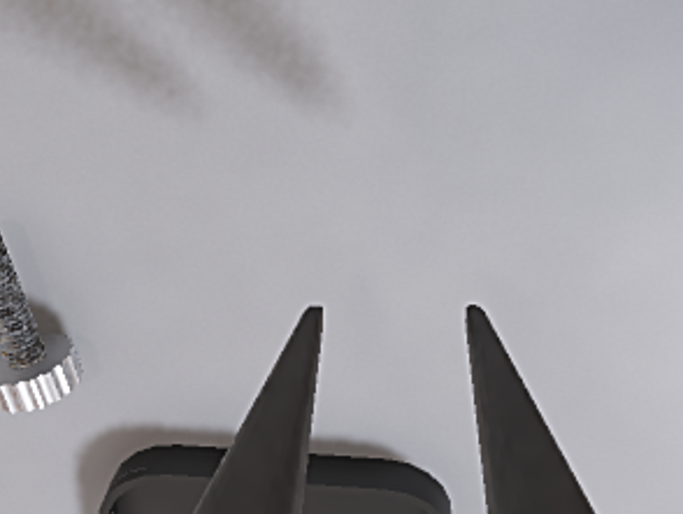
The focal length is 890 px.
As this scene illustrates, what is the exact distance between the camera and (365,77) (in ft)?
0.55

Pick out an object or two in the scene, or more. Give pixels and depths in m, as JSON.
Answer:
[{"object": "bolt", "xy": [24, 354], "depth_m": 0.188}]

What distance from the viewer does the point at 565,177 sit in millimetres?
172

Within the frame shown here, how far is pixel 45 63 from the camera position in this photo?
0.17 metres

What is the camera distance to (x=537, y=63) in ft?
0.53

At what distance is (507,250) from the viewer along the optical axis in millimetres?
181

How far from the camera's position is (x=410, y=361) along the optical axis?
0.20 m
